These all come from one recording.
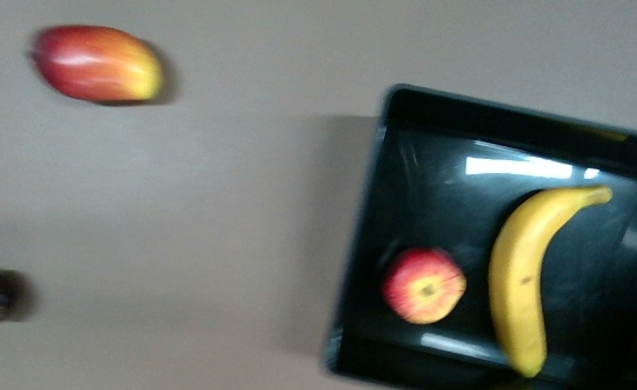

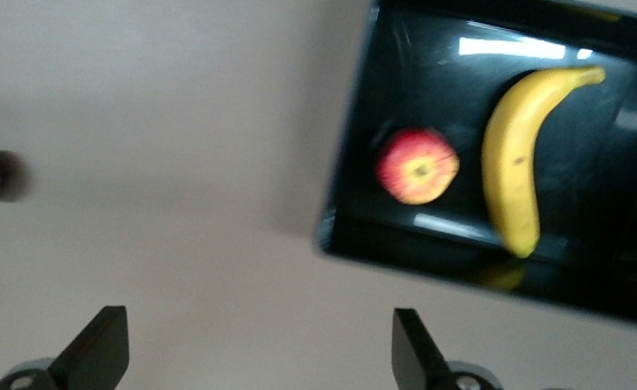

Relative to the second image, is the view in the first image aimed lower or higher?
higher
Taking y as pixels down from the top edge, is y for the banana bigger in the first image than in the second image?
yes
